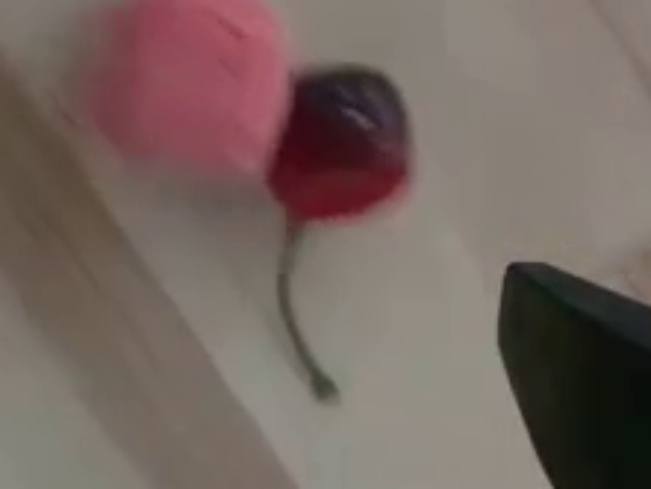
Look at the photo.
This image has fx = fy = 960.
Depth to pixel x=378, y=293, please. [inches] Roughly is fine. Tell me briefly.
Pixel x=378, y=293 has a depth from the camera of 6 inches.

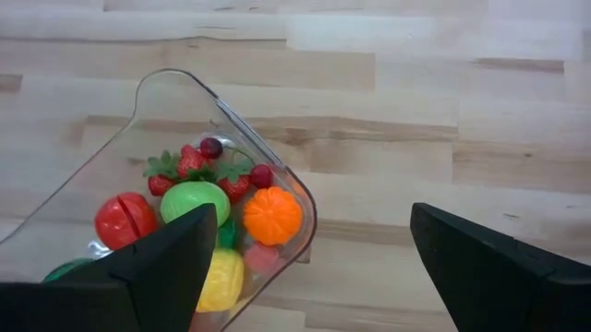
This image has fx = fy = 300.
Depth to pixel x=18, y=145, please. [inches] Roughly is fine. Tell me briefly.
Pixel x=18, y=145 has a depth from the camera of 14 inches.

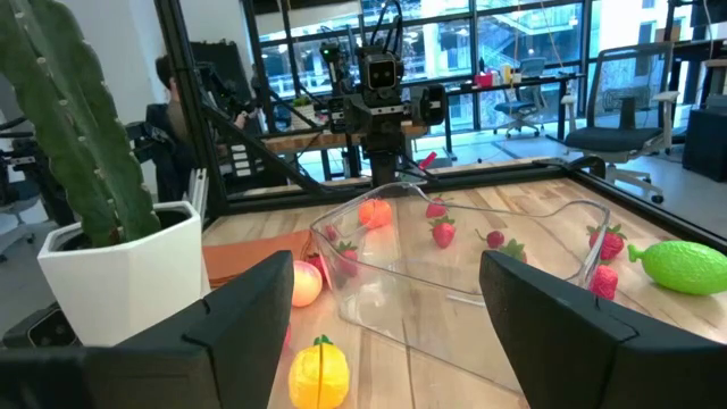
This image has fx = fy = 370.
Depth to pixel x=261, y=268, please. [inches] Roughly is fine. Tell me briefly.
Pixel x=261, y=268 has a depth from the camera of 4 inches.

